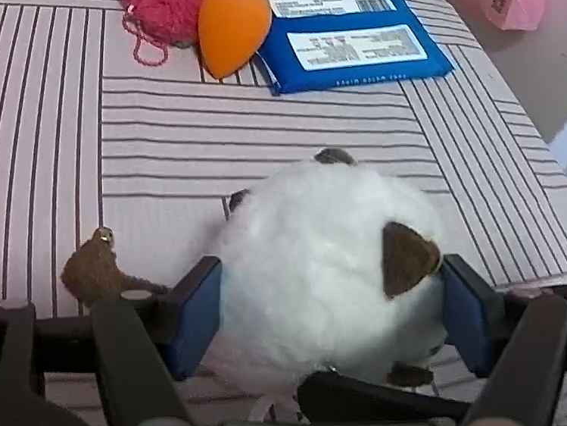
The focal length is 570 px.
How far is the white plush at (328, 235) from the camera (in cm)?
15.9
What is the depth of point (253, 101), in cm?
30.6
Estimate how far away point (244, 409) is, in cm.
18.9
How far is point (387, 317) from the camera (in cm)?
14.2
